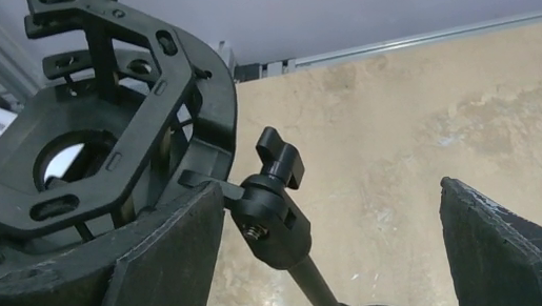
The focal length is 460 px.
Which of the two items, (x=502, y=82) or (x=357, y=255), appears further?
(x=502, y=82)

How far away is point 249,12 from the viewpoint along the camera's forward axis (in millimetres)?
614

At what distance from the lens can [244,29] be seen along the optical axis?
63.8 centimetres

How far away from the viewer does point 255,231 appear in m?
0.172

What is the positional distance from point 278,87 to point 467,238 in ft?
1.613

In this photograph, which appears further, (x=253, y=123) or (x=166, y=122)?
(x=253, y=123)

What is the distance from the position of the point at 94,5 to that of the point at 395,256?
334mm

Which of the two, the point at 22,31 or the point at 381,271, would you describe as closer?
the point at 381,271

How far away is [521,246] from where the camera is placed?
8.2 centimetres

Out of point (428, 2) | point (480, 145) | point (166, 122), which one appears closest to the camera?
point (166, 122)

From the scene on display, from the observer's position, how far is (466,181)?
428mm

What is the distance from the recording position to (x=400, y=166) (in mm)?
462

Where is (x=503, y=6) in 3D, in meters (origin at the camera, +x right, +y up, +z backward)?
(0.315, 0.199, -0.575)

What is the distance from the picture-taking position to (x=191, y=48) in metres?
0.175

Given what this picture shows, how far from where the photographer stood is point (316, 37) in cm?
63.7

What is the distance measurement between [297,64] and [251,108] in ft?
0.351

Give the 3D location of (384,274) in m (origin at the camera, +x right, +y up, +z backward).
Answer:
(0.102, -0.109, -0.403)

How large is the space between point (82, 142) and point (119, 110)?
1.8 centimetres

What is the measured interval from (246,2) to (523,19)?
0.368 meters

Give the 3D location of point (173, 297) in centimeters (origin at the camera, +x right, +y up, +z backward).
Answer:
(-2.1, -3.2, -10.7)

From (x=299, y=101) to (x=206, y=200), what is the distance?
442mm

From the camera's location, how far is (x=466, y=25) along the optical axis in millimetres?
585

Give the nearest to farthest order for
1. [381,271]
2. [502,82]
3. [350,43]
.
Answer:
1. [381,271]
2. [502,82]
3. [350,43]
